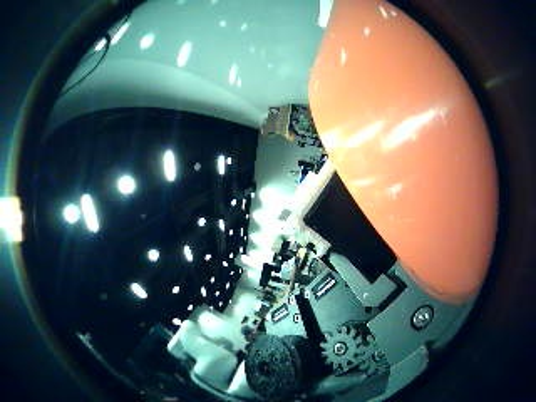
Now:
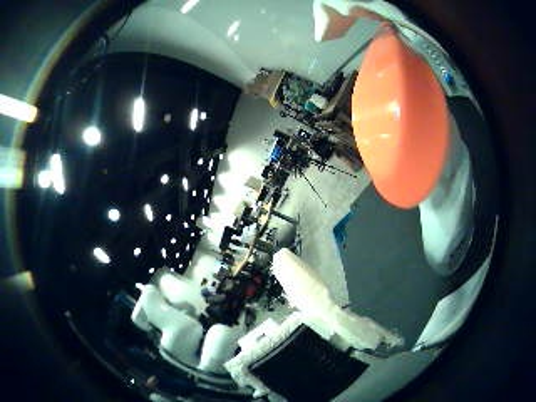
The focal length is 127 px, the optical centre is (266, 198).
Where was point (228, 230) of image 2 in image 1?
[267, 266]
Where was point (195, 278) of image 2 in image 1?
[235, 316]
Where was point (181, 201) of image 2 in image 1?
[219, 241]
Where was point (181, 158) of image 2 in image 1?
[216, 201]
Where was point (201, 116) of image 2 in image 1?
[228, 160]
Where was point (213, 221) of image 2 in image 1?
[252, 259]
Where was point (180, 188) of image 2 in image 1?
[217, 229]
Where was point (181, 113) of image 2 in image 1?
[208, 159]
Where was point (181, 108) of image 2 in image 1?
[208, 155]
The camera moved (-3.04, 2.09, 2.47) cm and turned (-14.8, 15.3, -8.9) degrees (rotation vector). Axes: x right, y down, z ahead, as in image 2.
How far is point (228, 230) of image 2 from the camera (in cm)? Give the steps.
In image 1: (267, 266)
Lens distortion: small
Without the rotation = (267, 266) rotated by (14.8, -15.3, 8.9) degrees = (226, 227)
Shift in y = 227 - 230 = -3 px, too small to triangulate
Estimated depth: about 197.7 cm
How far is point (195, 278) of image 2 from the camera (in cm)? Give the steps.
In image 1: (235, 316)
Lens distortion: too large to triangulate
Estimated depth: about 563.1 cm
